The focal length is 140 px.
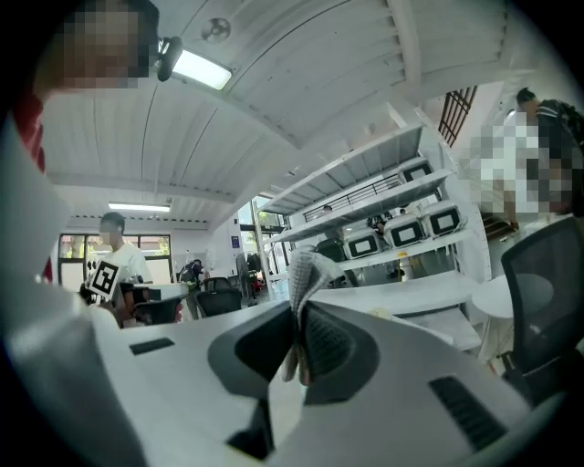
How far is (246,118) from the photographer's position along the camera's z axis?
1.199m

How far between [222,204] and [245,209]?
204.2cm

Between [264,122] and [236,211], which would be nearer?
[264,122]

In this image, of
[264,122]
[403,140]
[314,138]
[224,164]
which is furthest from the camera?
[224,164]

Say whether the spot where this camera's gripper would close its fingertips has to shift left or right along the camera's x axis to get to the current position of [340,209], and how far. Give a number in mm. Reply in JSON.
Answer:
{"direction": "right", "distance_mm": 352}

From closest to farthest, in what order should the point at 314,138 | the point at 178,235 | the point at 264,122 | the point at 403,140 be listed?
the point at 403,140, the point at 264,122, the point at 314,138, the point at 178,235

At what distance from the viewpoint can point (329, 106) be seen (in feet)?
4.579

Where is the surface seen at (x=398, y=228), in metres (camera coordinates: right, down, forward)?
(0.785, -0.024, 0.922)

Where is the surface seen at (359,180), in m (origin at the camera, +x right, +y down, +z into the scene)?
(0.741, -0.607, 1.477)

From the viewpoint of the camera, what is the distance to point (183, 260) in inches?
118.81

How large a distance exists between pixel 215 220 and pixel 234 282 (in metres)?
1.974

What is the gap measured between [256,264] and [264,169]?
3.624m

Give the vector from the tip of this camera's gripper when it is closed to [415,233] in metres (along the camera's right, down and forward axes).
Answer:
(0.908, -0.035, 0.744)

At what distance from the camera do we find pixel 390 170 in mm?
1289

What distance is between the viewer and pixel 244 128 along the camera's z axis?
1481mm

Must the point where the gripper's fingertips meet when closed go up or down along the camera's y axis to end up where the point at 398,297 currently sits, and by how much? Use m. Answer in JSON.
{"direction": "down", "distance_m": 0.485}

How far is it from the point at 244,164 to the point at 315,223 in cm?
182.0

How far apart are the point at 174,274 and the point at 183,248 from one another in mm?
767

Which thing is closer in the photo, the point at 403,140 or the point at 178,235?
the point at 403,140

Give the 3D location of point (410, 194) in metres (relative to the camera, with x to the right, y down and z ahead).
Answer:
(1.024, -0.334, 1.011)

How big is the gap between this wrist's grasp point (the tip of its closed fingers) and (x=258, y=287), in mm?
5129

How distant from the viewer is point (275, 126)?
5.036ft

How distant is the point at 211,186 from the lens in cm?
245.0

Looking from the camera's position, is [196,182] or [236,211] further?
[236,211]

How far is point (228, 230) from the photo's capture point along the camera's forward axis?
4.479 metres

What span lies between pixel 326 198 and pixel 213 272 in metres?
3.807

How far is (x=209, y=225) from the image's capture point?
4.013 meters
